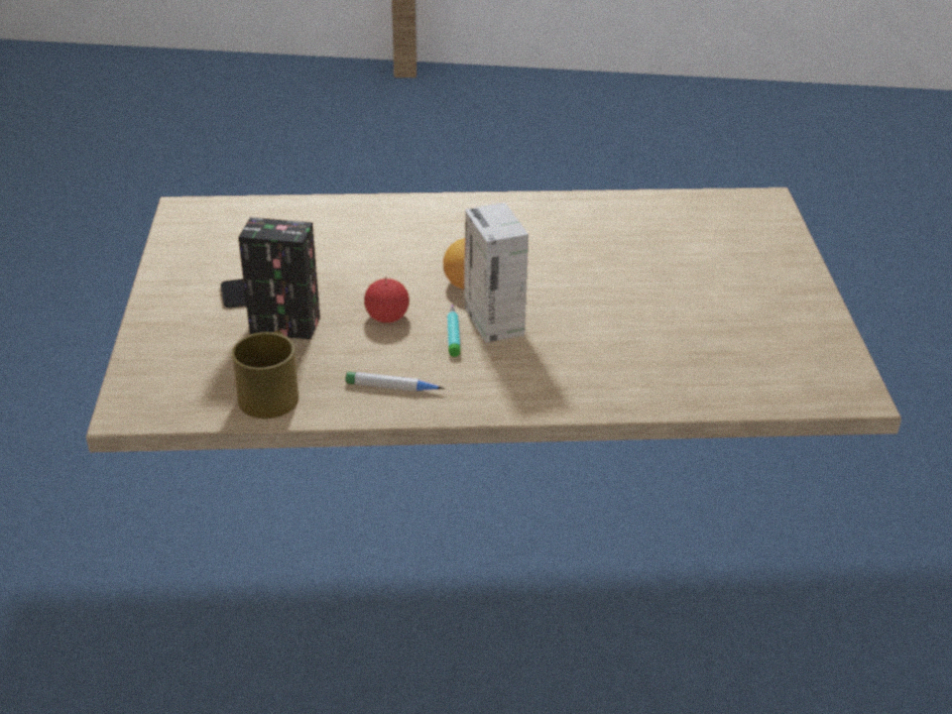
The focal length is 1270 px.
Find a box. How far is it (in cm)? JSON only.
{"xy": [280, 277], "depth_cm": 177.2}
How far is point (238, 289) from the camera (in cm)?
192.0
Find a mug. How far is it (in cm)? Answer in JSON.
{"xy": [268, 383], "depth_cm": 165.2}
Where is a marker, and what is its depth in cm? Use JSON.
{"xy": [389, 382], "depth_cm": 172.9}
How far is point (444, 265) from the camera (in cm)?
191.2
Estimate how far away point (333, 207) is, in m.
2.135
